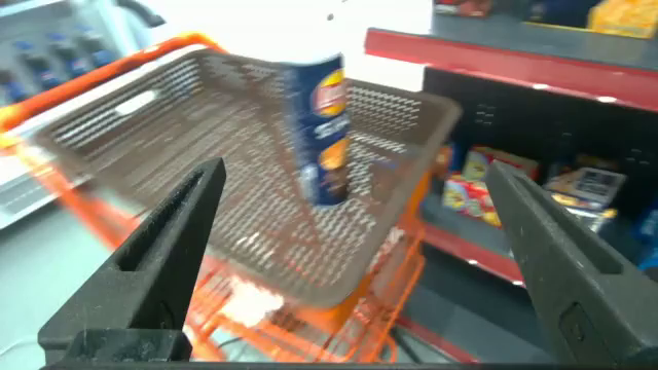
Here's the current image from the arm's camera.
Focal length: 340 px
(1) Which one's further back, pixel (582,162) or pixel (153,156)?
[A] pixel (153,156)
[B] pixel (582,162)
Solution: B
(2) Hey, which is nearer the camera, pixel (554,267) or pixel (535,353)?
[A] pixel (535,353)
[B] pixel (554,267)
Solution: B
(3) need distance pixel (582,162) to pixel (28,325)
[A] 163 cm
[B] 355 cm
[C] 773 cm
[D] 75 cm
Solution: A
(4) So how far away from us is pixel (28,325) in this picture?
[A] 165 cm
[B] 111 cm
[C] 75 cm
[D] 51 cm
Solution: B
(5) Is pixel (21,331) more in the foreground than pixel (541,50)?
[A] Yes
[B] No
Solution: B
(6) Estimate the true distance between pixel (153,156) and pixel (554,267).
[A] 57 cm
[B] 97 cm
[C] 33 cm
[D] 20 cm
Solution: A
